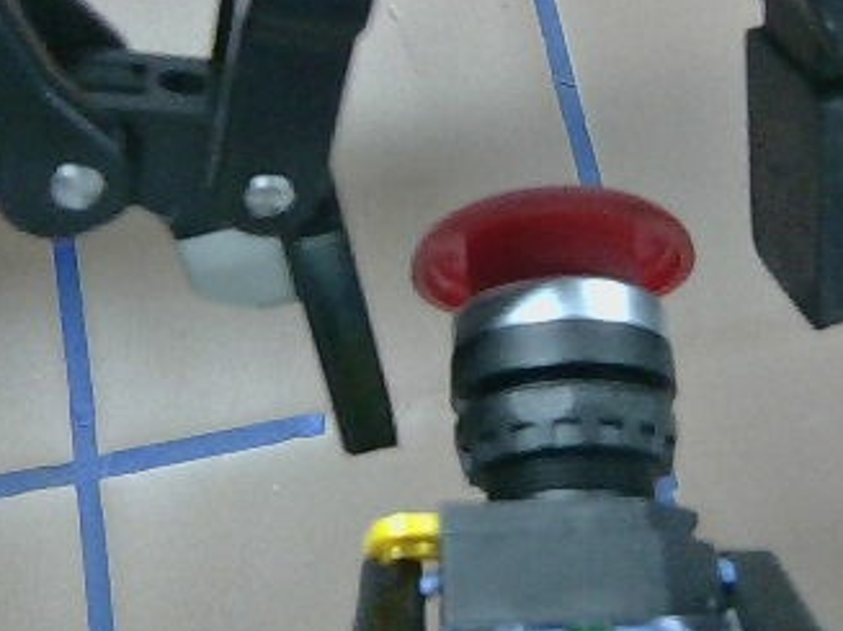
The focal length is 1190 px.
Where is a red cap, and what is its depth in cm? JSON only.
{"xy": [534, 233], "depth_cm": 17.0}
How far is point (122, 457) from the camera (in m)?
0.50
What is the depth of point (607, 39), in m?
0.57
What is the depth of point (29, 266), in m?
0.53
